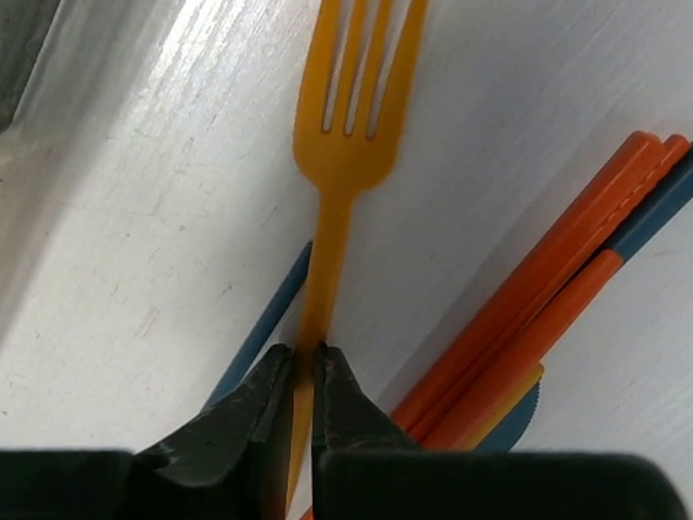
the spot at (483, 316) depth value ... 0.143m.
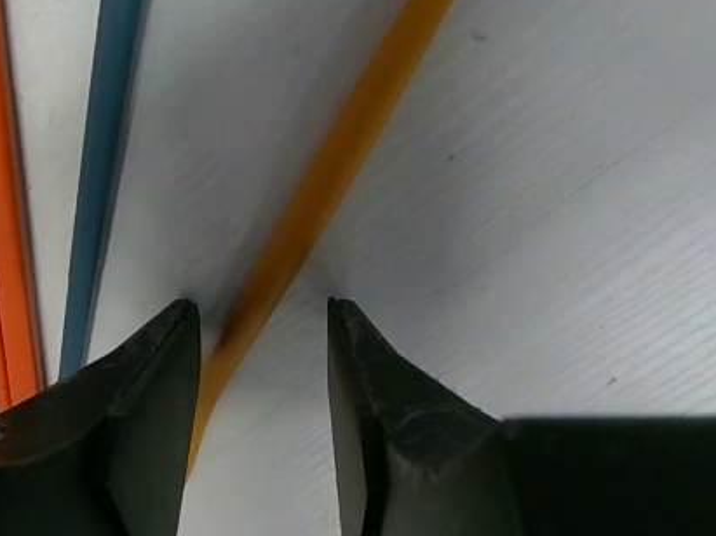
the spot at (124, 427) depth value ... 0.086m.
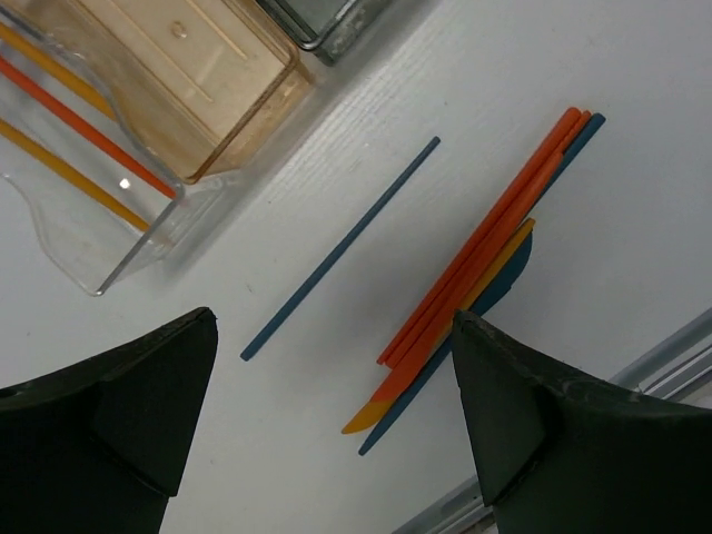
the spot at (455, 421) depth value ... 0.295m.
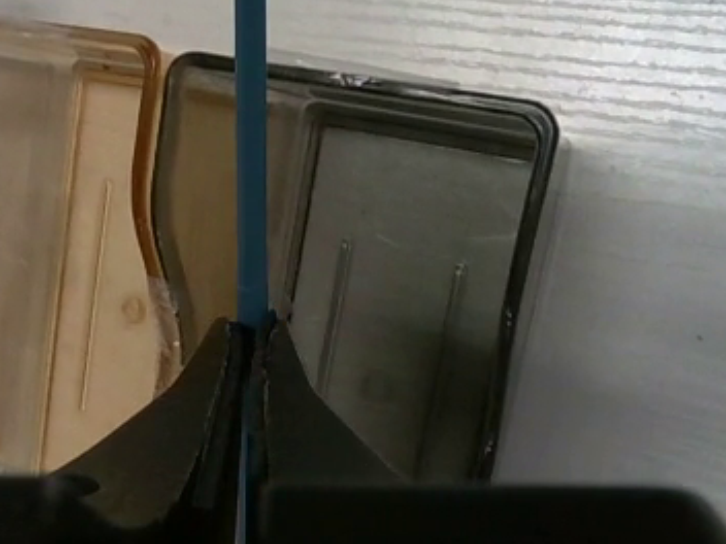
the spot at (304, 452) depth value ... 0.085m.
